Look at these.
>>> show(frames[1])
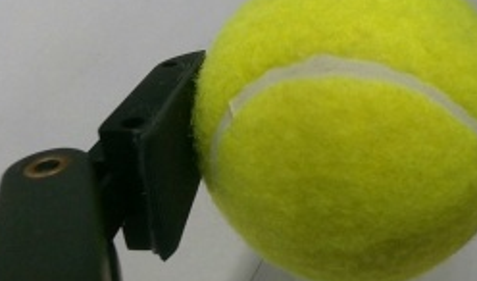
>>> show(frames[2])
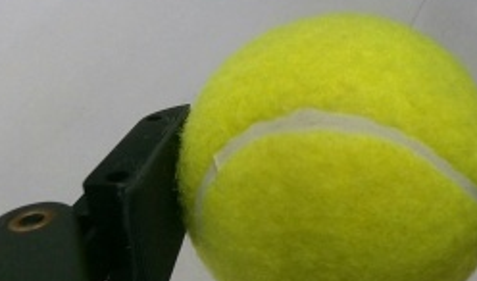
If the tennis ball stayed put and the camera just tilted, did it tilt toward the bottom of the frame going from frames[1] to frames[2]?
No
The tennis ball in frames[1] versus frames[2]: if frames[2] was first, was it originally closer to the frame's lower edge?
Yes
